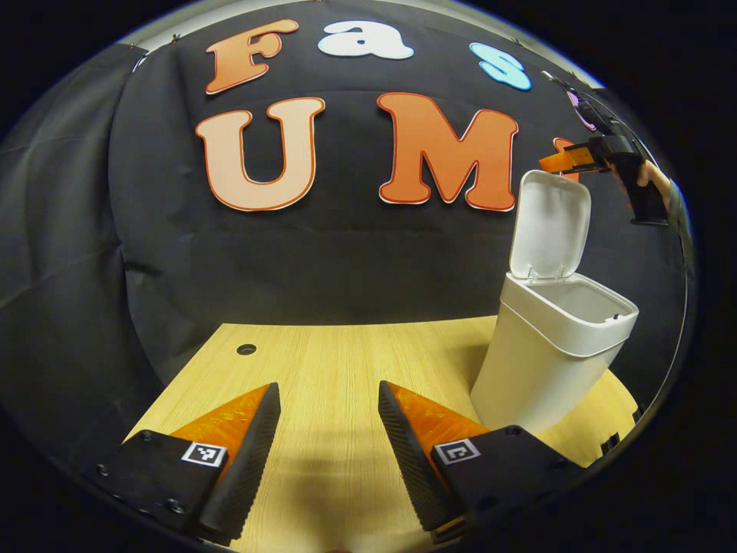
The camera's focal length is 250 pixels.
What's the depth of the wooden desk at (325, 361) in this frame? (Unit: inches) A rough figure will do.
About 22 in.
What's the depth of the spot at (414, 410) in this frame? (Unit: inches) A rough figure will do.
About 4 in.
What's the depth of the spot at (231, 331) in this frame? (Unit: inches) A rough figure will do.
About 24 in.
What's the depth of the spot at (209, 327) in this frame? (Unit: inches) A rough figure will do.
About 23 in.
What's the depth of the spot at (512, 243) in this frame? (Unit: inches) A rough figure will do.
About 14 in.
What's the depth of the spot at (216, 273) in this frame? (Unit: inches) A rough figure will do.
About 21 in.
